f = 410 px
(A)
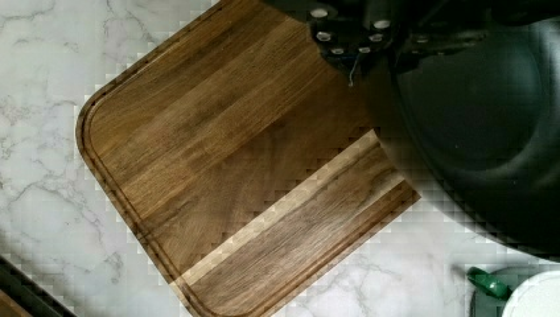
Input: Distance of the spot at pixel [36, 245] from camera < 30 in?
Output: yes
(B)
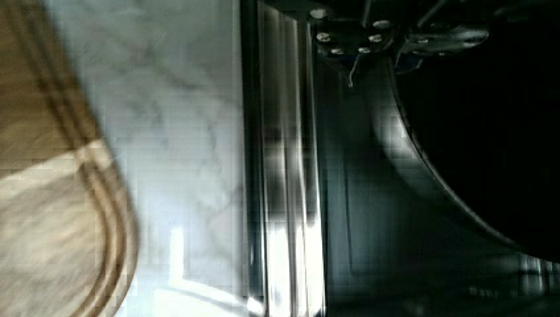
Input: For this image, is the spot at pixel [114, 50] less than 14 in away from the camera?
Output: yes
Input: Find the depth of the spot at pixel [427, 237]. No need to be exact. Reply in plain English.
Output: Around 11 in.
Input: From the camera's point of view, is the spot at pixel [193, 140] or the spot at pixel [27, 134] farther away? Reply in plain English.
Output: I'd go with the spot at pixel [193, 140].
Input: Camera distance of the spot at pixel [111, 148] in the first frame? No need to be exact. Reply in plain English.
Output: Looks like 18 in.
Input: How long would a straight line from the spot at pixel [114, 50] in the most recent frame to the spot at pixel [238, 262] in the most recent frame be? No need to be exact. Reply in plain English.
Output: I get 6 in.
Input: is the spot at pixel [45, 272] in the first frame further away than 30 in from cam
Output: no
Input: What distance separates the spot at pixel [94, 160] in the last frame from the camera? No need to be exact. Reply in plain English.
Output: It's roughly 8 in from the lens.
